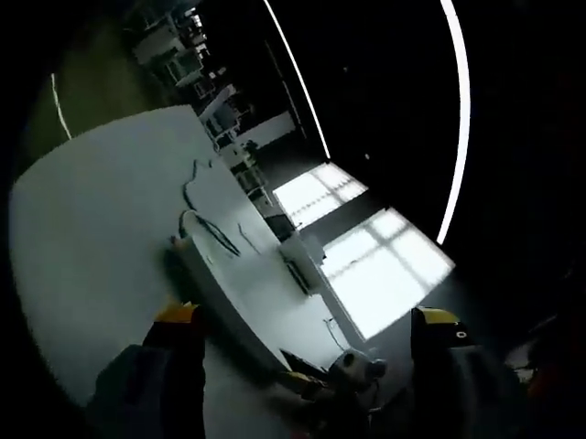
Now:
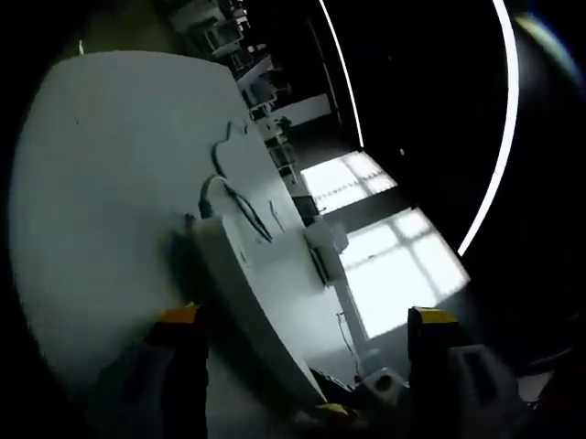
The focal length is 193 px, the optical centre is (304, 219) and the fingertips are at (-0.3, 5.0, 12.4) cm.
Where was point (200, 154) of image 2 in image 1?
[174, 192]
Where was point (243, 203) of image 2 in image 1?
[212, 228]
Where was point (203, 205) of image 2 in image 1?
[181, 231]
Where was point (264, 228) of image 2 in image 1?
[231, 244]
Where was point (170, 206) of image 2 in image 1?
[155, 228]
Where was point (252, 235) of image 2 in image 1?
[220, 250]
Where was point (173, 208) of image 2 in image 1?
[160, 231]
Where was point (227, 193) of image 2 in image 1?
[198, 221]
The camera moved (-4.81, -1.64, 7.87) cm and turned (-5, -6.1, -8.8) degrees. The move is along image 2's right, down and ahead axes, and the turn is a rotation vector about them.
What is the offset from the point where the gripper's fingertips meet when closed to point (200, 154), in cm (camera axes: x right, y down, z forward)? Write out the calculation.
Same point in image 1: (174, 192)
Lens distortion: too large to triangulate
Depth by eye: about 22.1 cm
Right of the camera: about -14.0 cm
Down from the camera: about -8.9 cm
Offset = (right, down, depth) - fingertips = (-14.0, -8.9, 22.1) - (-0.3, 5.0, 12.4) = (-13.7, -13.9, 9.7) cm
Between the fingers? no
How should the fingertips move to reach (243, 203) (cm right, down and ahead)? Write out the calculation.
Same point in image 1: (212, 228)
Lens distortion: small
With the camera's turn undone = (212, 228) rotated by (5, 6.1, 8.8) degrees = (237, 199)
Disparity in x = 237 - 243 = -6 px, too small to triangulate
Depth by eye: about 32.2 cm
Right of the camera: about -10.7 cm
Down from the camera: about -2.8 cm
Offset = (right, down, depth) - fingertips = (-10.7, -2.8, 32.2) - (-0.3, 5.0, 12.4) = (-10.4, -7.8, 19.8) cm
Between the fingers? no
